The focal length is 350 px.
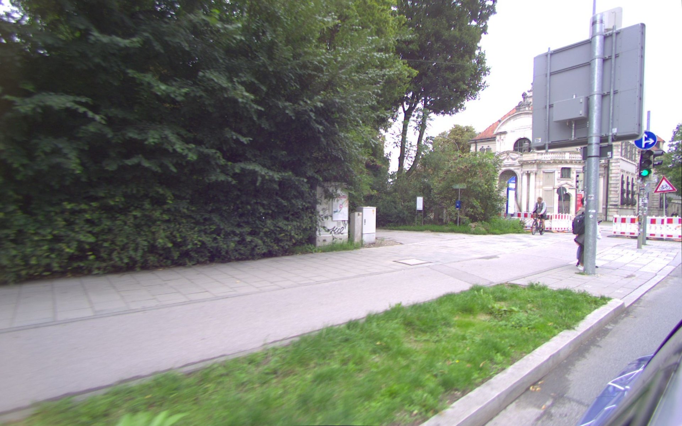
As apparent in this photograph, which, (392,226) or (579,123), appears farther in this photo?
(392,226)

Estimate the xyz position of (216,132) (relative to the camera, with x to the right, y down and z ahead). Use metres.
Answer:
(-2.31, -1.41, 6.82)

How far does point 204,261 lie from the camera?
7.47m

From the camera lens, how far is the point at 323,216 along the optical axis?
10.2 metres

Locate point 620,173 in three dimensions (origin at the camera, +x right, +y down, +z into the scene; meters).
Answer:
(35.79, -4.28, 44.48)

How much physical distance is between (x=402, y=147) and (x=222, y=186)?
16272 millimetres

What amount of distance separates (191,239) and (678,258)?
1289 centimetres

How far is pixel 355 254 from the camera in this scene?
9.25 m

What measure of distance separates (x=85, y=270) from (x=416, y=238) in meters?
10.2

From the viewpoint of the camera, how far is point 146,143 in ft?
20.5

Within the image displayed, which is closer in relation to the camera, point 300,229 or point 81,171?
point 81,171

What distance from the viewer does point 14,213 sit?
5256 mm

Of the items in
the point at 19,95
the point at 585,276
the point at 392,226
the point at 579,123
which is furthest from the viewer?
the point at 392,226

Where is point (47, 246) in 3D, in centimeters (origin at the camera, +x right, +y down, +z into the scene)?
(-463, 58, 564)

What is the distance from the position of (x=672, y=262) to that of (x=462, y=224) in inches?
338

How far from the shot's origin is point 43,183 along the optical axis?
230 inches

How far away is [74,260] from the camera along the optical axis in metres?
6.14

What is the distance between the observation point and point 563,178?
42.6 metres

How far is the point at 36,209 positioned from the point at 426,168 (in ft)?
63.1

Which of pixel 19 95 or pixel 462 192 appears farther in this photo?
pixel 462 192

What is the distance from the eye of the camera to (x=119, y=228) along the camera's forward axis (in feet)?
20.4

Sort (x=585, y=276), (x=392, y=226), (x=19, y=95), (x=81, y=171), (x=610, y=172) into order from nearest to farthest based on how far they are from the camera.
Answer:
1. (x=19, y=95)
2. (x=81, y=171)
3. (x=585, y=276)
4. (x=392, y=226)
5. (x=610, y=172)

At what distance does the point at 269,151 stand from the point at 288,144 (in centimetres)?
69
